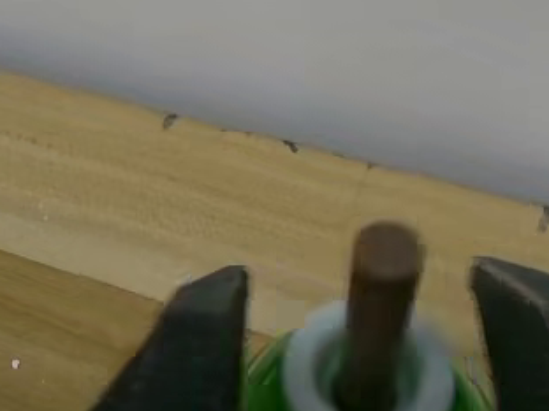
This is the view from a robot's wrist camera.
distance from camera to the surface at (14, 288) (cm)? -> 16.3 centimetres.
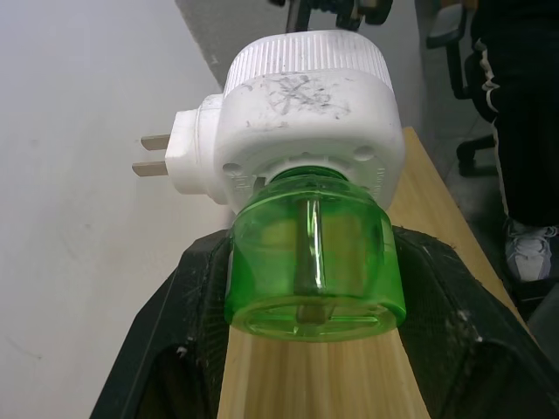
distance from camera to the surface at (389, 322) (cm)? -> 7.8 centimetres.
